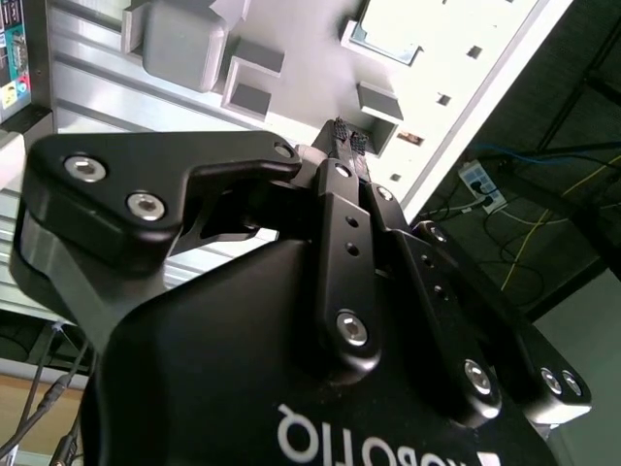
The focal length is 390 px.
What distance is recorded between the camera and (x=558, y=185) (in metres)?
1.316

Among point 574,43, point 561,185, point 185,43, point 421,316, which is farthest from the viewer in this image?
point 561,185

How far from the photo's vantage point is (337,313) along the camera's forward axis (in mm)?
72

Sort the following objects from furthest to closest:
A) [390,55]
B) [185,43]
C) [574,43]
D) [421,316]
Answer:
1. [574,43]
2. [390,55]
3. [185,43]
4. [421,316]

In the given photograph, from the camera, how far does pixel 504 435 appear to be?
0.258 feet

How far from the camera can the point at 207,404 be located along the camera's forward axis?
5.6 centimetres

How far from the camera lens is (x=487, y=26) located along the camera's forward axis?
27.4 cm

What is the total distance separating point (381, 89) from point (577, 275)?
1747 mm

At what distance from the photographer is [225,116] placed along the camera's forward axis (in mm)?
328

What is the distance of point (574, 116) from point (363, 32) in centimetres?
119.5

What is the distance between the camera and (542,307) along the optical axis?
5.715 ft

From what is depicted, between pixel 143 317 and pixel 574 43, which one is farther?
pixel 574 43

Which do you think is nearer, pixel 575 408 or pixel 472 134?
pixel 575 408

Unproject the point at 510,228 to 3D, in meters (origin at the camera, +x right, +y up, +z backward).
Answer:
(0.774, 0.012, -1.462)

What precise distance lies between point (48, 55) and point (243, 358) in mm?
320

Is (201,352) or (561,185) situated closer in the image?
(201,352)

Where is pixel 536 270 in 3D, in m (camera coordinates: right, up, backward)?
(0.966, -0.164, -1.619)

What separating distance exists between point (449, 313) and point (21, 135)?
1.061 feet

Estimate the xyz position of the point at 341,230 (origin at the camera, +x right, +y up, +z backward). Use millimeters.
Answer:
(8, 0, -95)

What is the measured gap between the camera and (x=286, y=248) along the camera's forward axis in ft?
0.301

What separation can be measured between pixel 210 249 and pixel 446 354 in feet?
1.218

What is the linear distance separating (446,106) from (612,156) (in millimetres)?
1280

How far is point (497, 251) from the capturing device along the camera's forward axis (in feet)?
5.067
